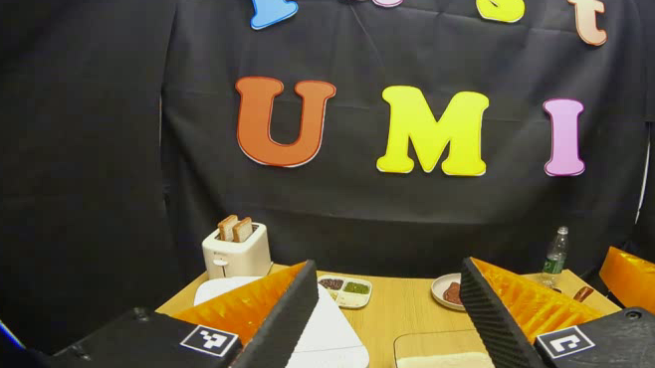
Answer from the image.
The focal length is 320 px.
Q: Report the depth value at the spot at (368, 325). Tell me briefly.
A: Roughly 632 mm.
Q: Report the depth value at the spot at (630, 212). Tell me briefly.
A: Roughly 687 mm.
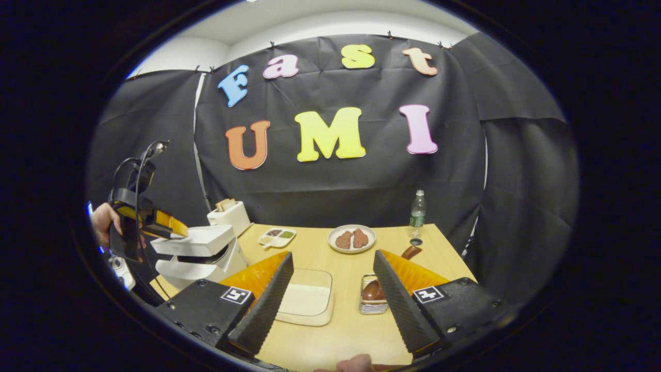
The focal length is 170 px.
Q: Report the depth value at the divided dish at pixel (277, 236). Tell me briefly.
A: Roughly 723 mm.
Q: Report the depth value at the white rice cooker at pixel (199, 251). Tell me briefly.
A: Roughly 277 mm.
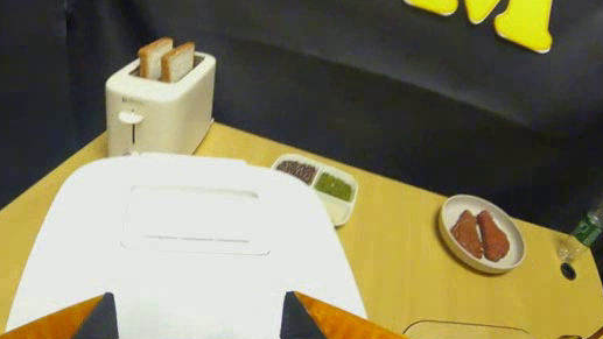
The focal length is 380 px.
Q: Report the depth value at the spot at (13, 267). Tell me briefly.
A: Roughly 306 mm.
Q: Report the depth value at the spot at (330, 125). Tell me briefly.
A: Roughly 745 mm.
